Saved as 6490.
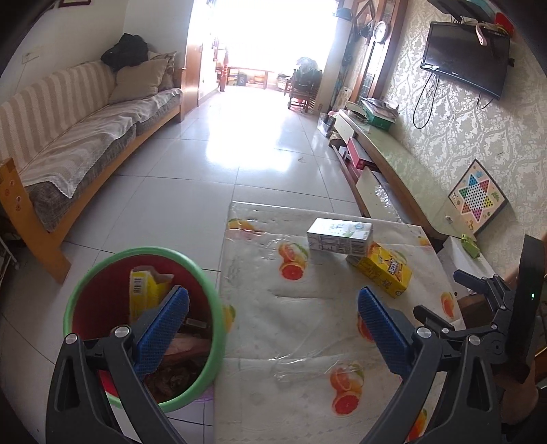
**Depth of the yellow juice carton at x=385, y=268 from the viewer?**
0.335 meters

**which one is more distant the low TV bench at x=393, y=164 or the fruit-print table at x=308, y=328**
the low TV bench

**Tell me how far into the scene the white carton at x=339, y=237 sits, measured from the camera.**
0.335 meters

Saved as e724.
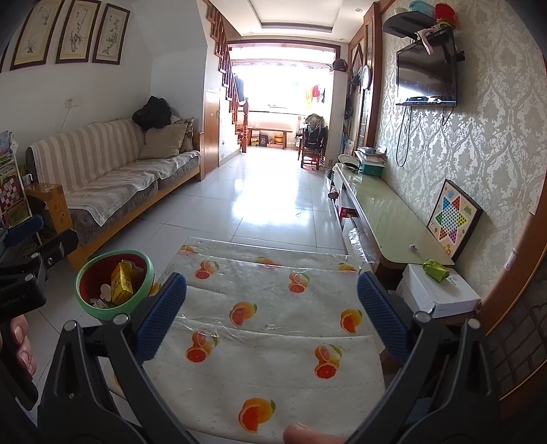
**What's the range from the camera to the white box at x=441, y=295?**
0.484 meters

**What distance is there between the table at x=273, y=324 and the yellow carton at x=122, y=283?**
0.382 meters

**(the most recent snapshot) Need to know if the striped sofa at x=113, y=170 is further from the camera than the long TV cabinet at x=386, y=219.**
yes

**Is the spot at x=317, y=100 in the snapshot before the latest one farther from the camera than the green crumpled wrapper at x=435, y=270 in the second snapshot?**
yes

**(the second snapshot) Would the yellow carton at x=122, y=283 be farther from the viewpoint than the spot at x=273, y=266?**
no

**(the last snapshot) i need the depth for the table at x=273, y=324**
0.403 meters

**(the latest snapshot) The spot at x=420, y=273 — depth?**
0.604 meters

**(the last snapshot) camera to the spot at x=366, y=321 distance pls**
0.403 meters

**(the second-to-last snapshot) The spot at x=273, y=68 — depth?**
3.494 meters

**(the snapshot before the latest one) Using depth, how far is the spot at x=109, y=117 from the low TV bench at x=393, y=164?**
1.686 meters

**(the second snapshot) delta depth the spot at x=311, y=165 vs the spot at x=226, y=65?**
0.881 meters

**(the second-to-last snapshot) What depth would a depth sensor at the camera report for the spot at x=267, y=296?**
0.306 meters

